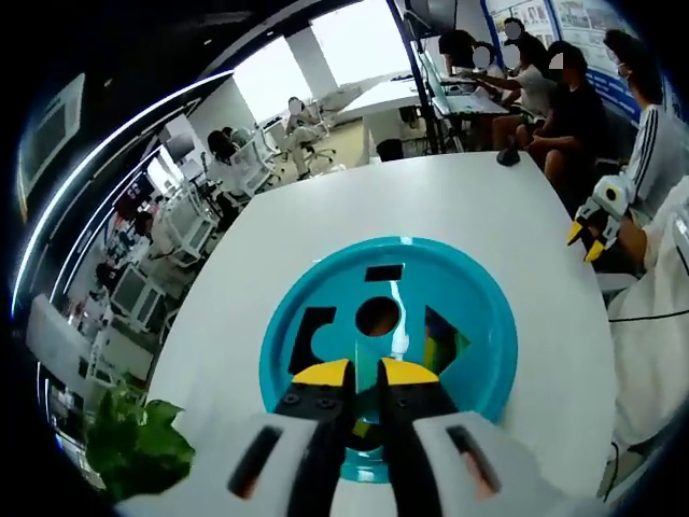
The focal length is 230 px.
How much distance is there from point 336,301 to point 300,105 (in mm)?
3348

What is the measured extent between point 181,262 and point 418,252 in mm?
2398

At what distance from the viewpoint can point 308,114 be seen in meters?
2.654

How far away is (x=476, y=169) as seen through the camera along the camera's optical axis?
1.838 ft

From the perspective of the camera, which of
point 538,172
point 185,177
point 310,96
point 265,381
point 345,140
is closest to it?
point 265,381

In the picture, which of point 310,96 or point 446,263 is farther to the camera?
point 310,96

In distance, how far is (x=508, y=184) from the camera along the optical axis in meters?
0.480

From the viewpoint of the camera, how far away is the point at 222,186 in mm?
2123

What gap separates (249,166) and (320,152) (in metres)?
1.478

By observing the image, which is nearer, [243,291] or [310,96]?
[243,291]

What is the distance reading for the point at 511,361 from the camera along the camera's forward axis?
4.20 inches

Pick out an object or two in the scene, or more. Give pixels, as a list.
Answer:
- plant [136,448]

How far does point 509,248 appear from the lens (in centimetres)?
37.4

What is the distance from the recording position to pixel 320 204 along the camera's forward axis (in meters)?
0.702

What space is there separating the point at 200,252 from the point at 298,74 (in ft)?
13.207

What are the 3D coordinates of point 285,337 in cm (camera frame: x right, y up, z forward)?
(-6.7, -6.8, 18.8)

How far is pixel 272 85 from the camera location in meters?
3.478

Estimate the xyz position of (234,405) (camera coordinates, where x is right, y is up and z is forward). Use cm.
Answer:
(-26.3, -30.0, 34.7)
